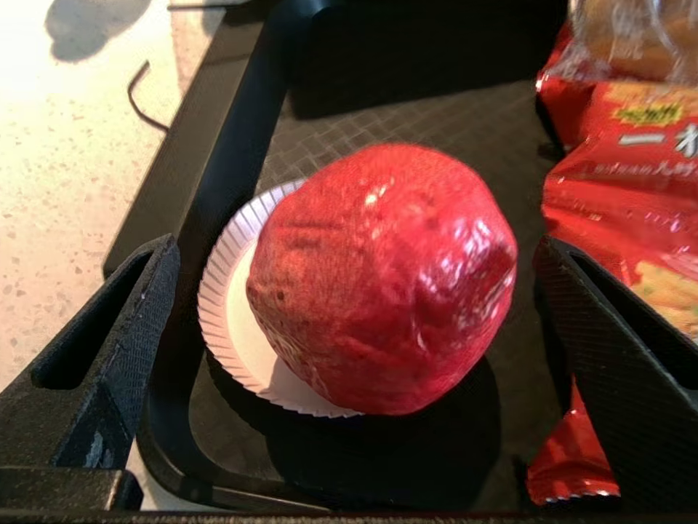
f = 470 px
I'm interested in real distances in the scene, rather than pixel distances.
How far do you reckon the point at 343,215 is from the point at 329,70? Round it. 17 cm
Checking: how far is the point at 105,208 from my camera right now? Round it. 22 cm
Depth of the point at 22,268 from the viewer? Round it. 21 cm
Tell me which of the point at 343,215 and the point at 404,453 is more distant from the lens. the point at 404,453
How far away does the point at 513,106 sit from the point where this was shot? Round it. 24 cm
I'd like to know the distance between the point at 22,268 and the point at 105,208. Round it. 5 cm
